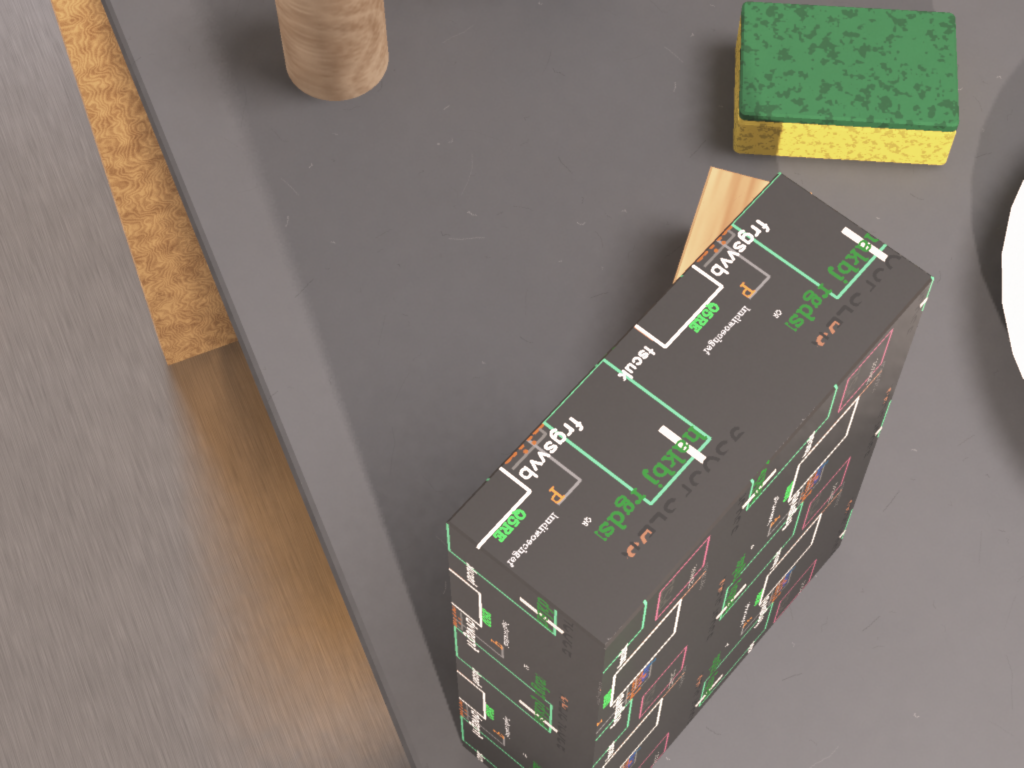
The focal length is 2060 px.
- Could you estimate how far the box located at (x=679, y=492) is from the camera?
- It's roughly 0.588m from the lens.
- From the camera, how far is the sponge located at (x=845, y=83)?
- Approximately 0.868m.
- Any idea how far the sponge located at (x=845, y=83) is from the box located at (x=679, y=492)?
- The distance is about 0.334m.
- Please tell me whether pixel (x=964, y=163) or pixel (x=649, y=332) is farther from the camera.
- Pixel (x=964, y=163), by depth.
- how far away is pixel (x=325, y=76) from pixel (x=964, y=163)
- I'd say 0.277m.
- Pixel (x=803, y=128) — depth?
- Somewhere near 0.868m.
